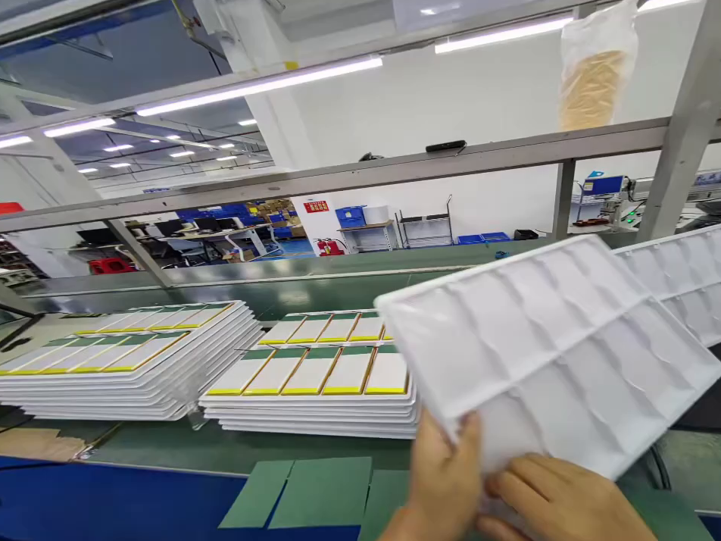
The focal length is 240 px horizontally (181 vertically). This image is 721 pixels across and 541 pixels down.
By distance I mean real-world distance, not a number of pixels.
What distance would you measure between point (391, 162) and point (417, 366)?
51.7 cm

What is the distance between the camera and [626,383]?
0.203 metres

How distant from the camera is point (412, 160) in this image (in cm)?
48.8

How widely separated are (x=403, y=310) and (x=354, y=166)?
47.6 cm

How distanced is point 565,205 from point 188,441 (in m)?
1.406

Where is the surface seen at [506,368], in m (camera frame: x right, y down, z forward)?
(0.134, 0.121, 0.196)

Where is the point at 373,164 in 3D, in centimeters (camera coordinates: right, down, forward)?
(3.2, -30.3, 51.7)

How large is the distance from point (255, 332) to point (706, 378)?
941 millimetres

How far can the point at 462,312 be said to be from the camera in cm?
21.3

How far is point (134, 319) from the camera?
2.732ft

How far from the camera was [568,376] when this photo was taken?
0.658 ft

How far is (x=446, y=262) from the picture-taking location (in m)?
1.665

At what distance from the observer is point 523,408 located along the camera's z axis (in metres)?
0.189

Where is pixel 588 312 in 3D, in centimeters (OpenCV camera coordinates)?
(27.7, 6.9, 23.7)

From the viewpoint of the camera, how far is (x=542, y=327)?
220 millimetres

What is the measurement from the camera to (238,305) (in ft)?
2.552
